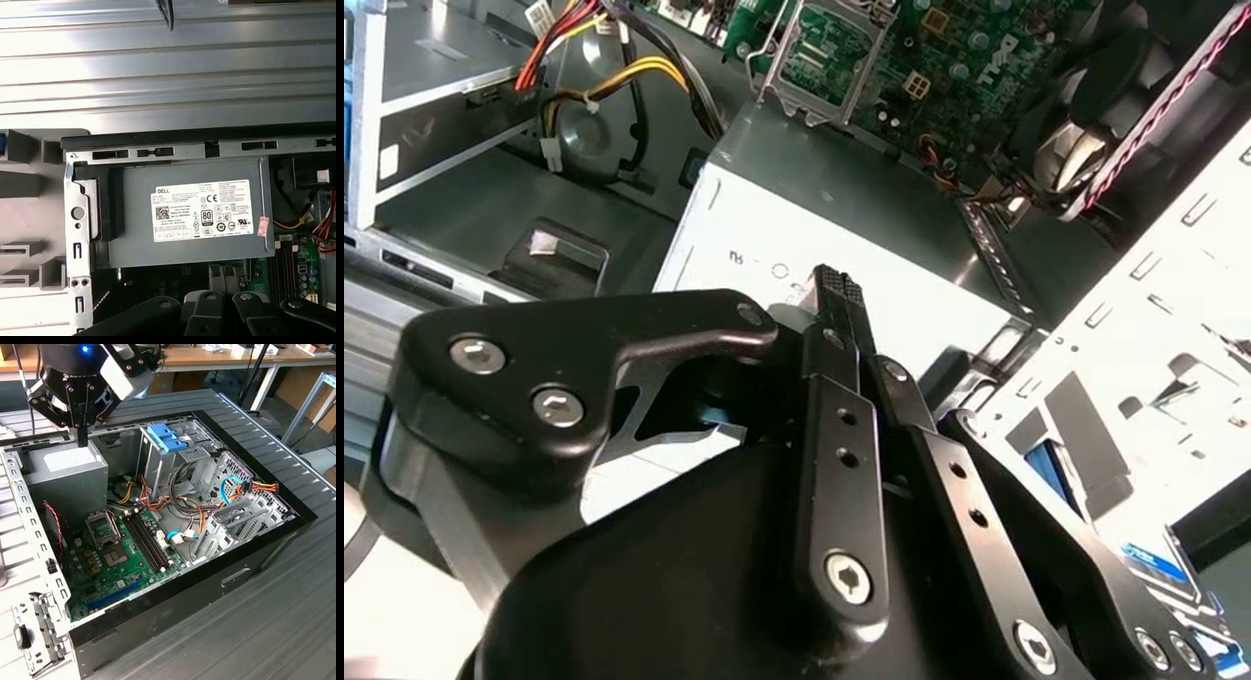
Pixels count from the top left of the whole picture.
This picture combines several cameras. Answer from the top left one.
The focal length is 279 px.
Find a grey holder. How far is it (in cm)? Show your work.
Position in the image: (23, 175)
Opposite edges: (10, 172), (10, 197)
Apparent size = 197 − 172 = 25 px
Physical size ≈ 2.8 cm
Depth = focal length × physical size ÷ apparent size = 279 × 2.8 ÷ 25 = 31.2 cm
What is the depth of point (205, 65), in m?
0.381
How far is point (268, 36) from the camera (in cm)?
38.6
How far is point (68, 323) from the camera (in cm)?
35.9
